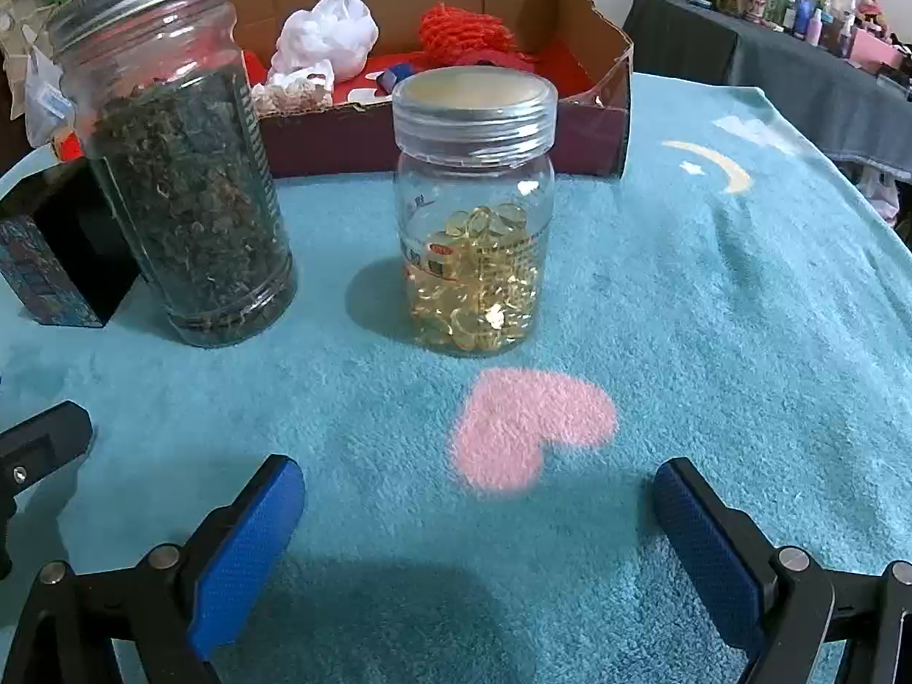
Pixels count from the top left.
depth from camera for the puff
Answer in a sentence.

In camera coordinates, the puff has a depth of 11.1 inches.

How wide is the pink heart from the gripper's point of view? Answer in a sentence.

To grasp the pink heart, the gripper must open about 1.7 inches.

